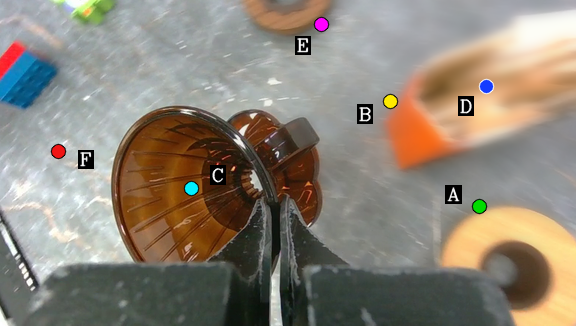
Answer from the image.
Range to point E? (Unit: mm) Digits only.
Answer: 360
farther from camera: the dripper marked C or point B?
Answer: point B
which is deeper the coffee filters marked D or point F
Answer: point F
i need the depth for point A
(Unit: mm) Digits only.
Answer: 317
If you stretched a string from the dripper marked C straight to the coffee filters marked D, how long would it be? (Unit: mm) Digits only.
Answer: 210
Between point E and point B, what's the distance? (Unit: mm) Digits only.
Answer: 115
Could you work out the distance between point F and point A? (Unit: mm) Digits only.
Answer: 470
